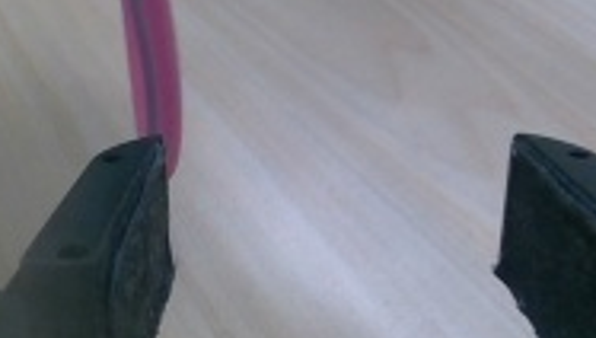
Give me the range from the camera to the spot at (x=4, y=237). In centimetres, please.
Its depth is about 22.0 cm.
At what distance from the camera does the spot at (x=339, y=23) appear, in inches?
Around 9.9 in.
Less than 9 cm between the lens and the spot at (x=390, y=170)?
no
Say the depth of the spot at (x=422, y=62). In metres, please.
It's about 0.231 m away.
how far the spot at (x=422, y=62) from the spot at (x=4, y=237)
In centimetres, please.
Just about 14.8 cm.
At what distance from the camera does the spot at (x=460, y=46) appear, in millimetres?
It's about 233 mm away.
